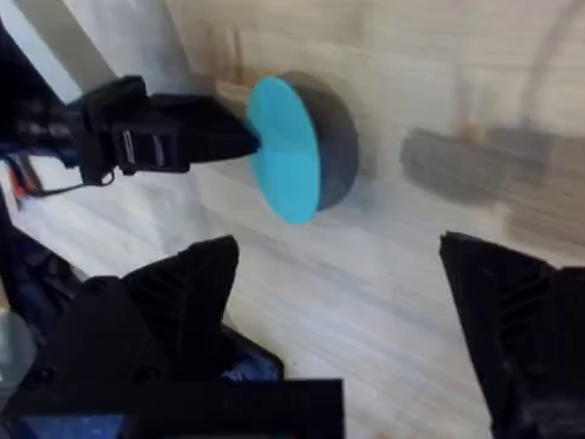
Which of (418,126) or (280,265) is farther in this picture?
(280,265)

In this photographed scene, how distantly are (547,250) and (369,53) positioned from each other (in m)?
0.172

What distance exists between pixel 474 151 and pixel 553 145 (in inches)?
1.81

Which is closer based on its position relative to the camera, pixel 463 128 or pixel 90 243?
pixel 463 128

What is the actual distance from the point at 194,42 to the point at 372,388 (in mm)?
354

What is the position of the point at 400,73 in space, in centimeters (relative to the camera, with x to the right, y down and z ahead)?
(7.1, -9.6, 28.6)

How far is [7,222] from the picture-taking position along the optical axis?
4.148ft

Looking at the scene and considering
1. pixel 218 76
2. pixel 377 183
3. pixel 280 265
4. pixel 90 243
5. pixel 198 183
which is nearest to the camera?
pixel 377 183

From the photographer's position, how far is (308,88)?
0.337m

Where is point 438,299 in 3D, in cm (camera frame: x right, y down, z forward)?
(11.1, 6.1, 33.2)

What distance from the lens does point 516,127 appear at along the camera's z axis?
0.251 metres

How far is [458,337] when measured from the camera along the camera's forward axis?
0.332 meters

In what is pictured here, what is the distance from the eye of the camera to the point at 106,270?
69.0cm

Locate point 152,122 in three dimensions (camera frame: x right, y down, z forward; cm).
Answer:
(-10.2, -7.2, 34.0)

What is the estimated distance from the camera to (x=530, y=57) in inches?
9.20

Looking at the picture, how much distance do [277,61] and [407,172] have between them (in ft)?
0.441

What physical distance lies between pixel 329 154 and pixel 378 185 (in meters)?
0.048

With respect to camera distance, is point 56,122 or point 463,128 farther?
point 56,122

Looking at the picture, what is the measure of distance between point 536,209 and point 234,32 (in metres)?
0.265

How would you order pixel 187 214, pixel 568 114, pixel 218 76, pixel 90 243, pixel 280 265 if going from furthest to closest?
pixel 90 243 → pixel 187 214 → pixel 280 265 → pixel 218 76 → pixel 568 114

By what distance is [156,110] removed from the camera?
36.9 cm

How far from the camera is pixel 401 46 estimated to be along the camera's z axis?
0.279m

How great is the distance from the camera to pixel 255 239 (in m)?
0.445
